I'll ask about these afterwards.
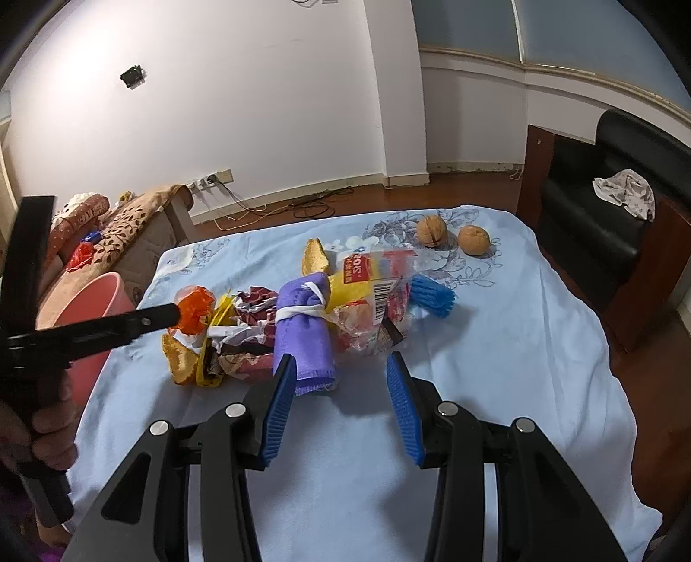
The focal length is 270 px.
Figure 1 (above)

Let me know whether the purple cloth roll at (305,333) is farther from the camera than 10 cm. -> Yes
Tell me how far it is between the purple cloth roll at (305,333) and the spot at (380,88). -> 158.7 cm
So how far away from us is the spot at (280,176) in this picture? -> 160.7 cm
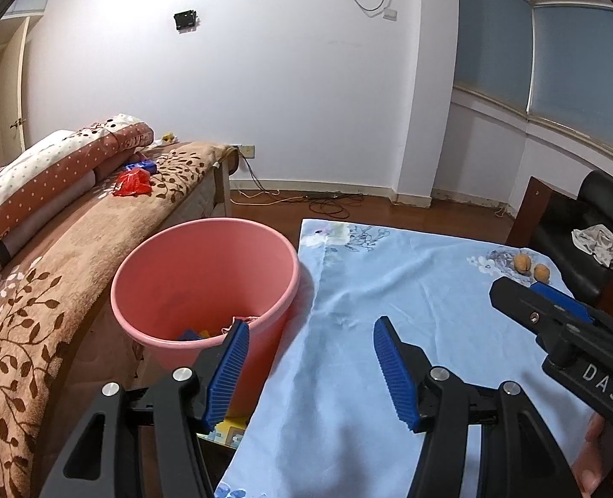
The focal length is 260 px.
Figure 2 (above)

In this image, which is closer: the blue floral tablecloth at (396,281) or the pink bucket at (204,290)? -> The blue floral tablecloth
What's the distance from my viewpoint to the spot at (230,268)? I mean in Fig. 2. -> 39.9 cm
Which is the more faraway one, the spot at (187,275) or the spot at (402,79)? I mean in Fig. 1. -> The spot at (402,79)
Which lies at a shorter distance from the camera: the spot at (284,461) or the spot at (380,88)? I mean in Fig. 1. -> The spot at (284,461)
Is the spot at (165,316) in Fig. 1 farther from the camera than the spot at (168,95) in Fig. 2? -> No
